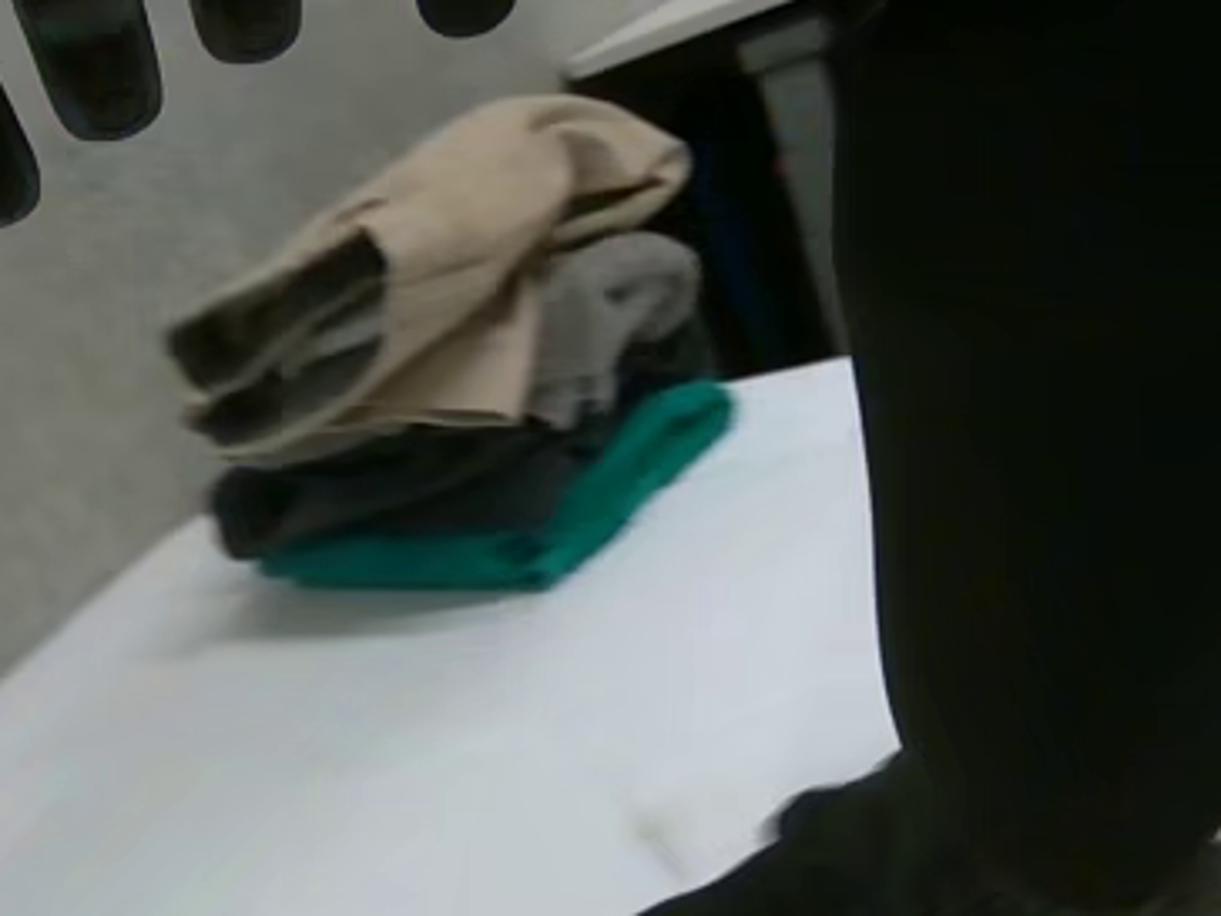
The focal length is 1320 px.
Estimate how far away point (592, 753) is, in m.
0.478
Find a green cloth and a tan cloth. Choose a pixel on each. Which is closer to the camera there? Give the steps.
Green cloth: pixel (679, 424), depth ≈ 69.5 cm
Tan cloth: pixel (397, 313), depth ≈ 54.3 cm
Compare the depths: 54.3 < 69.5
Answer: tan cloth
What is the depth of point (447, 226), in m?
0.537
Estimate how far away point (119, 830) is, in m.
0.566
